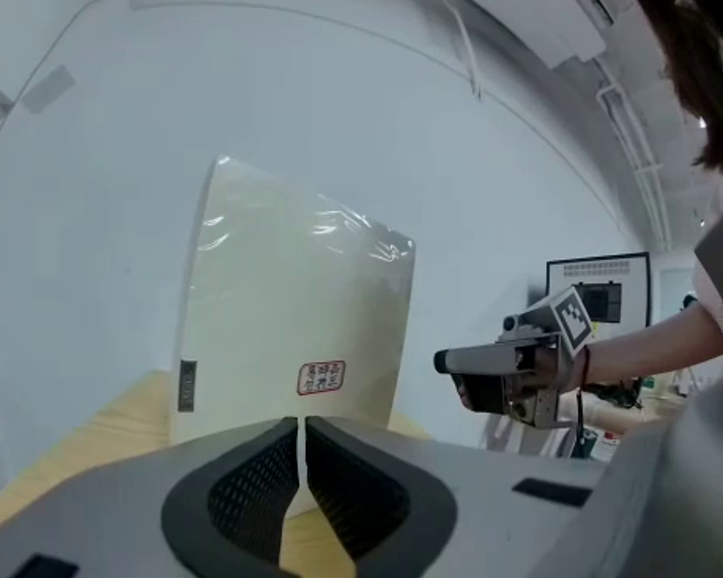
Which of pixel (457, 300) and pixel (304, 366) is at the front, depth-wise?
pixel (304, 366)
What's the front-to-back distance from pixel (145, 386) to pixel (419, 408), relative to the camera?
0.390 meters
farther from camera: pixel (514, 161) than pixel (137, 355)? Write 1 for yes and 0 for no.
1
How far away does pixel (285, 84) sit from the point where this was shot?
0.605 meters
